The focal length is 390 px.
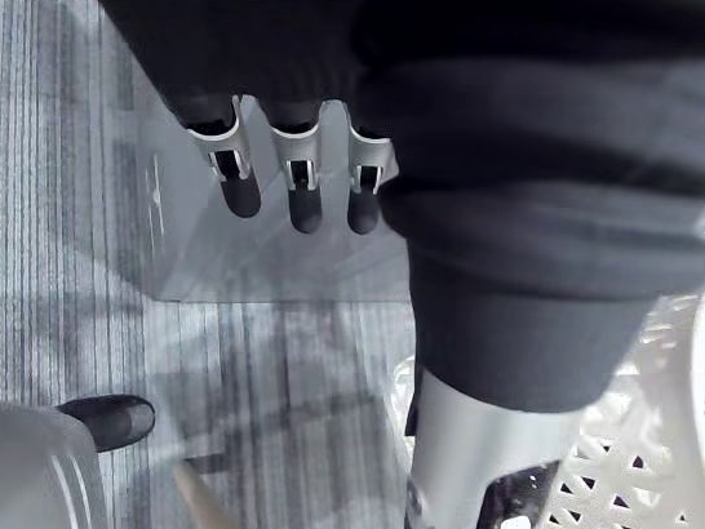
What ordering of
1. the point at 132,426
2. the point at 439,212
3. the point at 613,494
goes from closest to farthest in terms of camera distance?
1. the point at 439,212
2. the point at 613,494
3. the point at 132,426

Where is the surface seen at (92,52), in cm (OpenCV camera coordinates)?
(-34.0, -27.8, 55.8)

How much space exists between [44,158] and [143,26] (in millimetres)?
563

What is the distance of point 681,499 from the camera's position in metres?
0.140

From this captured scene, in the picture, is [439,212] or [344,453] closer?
[439,212]

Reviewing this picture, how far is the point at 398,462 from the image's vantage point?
25.05 inches

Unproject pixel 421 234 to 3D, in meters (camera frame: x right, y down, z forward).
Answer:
(0.011, -0.005, 0.062)

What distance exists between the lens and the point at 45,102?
52.7cm

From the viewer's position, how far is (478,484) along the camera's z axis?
2.95 inches

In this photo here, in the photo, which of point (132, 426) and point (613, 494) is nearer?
point (613, 494)

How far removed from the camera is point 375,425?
2.078ft

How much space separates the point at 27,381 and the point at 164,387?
137 mm

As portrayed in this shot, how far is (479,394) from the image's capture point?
0.069m

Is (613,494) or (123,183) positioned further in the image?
(123,183)

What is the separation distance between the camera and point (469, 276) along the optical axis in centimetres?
6.1

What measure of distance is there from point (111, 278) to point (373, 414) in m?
0.424

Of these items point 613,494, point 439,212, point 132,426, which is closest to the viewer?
point 439,212

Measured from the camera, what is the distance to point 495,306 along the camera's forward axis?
6.1cm

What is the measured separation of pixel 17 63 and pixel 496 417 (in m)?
0.685

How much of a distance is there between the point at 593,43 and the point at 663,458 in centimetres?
17.5

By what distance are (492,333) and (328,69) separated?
0.176 feet

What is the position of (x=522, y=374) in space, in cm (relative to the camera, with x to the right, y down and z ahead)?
(2.9, 1.9, 6.4)

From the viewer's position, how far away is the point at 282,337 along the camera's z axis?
603 mm
